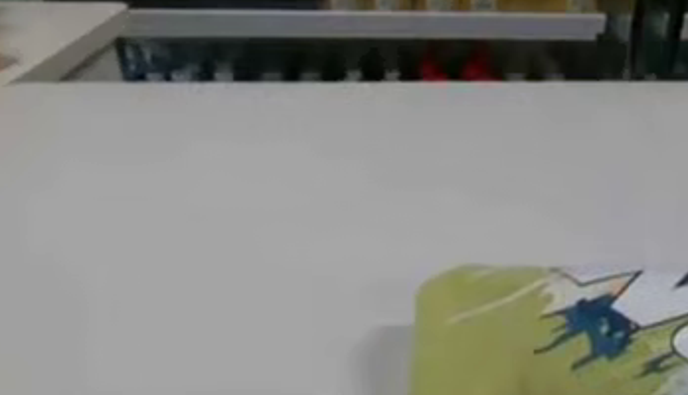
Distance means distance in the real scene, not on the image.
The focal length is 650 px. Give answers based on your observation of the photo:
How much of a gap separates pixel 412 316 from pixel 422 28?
789 millimetres

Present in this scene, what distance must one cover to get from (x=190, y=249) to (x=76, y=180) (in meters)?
0.116

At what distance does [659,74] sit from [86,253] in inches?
33.56

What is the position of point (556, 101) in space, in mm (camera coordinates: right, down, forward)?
(166, -75, 498)

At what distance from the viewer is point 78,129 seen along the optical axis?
49.0 cm

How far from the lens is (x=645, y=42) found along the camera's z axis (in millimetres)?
907

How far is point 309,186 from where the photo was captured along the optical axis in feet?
1.307

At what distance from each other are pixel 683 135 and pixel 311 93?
0.280 meters

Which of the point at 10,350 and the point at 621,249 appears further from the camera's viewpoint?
the point at 621,249

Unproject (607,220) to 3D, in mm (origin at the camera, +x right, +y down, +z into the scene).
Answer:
(147, 12, 348)

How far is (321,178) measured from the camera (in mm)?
408

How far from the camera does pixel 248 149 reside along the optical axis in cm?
44.8

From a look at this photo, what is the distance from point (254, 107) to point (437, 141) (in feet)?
0.482

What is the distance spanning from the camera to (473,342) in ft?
0.843

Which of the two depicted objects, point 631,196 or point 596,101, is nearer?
point 631,196

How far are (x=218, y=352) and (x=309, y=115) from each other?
0.250 m

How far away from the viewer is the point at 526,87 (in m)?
0.525

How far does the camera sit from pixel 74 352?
0.934ft

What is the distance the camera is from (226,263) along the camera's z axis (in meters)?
0.335

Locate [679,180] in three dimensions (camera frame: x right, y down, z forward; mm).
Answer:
(207, -11, 381)

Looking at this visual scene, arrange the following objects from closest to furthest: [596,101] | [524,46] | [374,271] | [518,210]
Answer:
[374,271]
[518,210]
[596,101]
[524,46]

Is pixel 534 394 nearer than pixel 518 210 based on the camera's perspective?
Yes

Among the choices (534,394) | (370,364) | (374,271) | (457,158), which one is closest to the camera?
(534,394)
